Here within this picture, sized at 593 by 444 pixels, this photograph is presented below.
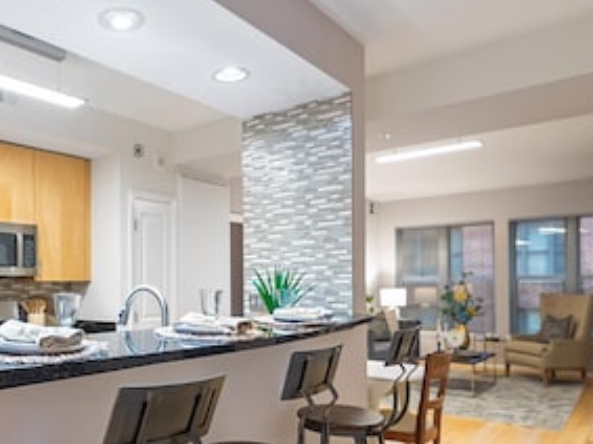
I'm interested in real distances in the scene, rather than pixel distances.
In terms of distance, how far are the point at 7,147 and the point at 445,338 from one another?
4.73m

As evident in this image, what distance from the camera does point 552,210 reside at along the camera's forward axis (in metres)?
8.57

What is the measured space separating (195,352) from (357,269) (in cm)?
174

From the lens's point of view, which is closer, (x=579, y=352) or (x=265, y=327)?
(x=265, y=327)

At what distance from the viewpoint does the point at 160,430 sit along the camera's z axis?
3.75 feet

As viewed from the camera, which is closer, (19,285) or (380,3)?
(380,3)

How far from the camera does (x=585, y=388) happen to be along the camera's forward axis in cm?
724

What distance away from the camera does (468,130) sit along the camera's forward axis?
167 inches

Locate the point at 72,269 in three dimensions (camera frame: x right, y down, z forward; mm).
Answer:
(-1804, 373, 4062)

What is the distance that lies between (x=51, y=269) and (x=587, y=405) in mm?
5537

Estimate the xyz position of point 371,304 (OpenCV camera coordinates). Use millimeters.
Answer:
(1001, 1269, 8566)

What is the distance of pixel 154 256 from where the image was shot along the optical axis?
4.56 m

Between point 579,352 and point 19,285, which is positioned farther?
point 579,352

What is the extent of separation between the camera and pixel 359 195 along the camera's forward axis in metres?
3.21

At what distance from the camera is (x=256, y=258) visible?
336 cm

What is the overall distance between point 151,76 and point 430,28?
1501mm

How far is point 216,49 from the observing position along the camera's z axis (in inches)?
95.0

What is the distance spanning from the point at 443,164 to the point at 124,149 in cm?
396

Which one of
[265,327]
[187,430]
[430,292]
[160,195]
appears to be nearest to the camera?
[187,430]

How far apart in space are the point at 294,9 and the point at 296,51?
0.60 ft

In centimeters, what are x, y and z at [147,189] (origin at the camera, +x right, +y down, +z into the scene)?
(-128, -28, 451)

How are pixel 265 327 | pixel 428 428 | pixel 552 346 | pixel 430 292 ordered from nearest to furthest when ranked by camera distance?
pixel 265 327, pixel 428 428, pixel 552 346, pixel 430 292

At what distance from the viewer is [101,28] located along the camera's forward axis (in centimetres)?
210
